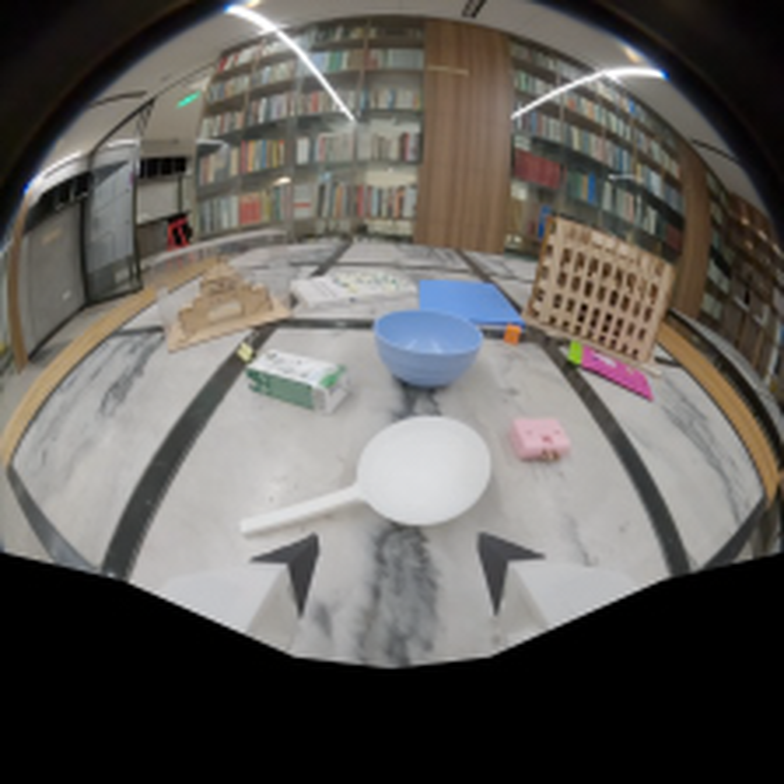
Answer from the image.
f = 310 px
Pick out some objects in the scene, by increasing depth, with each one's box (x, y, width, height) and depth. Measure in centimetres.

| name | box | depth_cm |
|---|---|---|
| white ladle | [238, 416, 252, 120] | 27.6 |
| pink box | [511, 420, 59, 42] | 30.6 |
| green and white box | [245, 350, 105, 63] | 34.1 |
| blue bowl | [374, 312, 109, 76] | 47.1 |
| blue folder | [420, 280, 105, 49] | 69.8 |
| book | [294, 186, 21, 34] | 183.4 |

